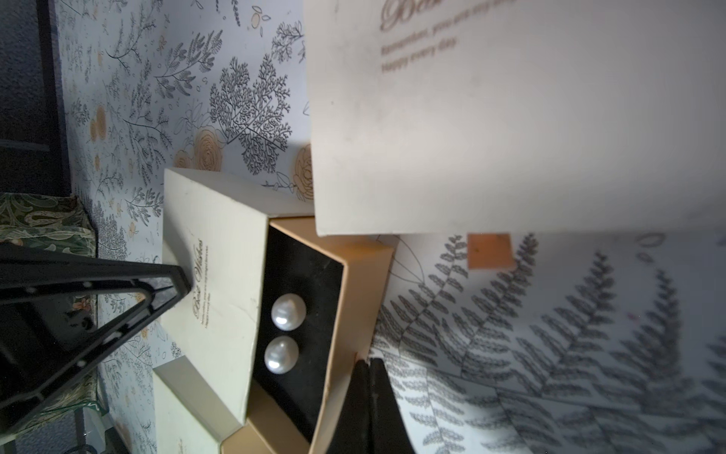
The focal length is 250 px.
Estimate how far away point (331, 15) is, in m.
0.070
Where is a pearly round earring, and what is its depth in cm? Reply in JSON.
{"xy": [288, 308], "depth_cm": 11.5}
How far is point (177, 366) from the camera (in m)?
0.177
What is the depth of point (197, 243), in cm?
12.8
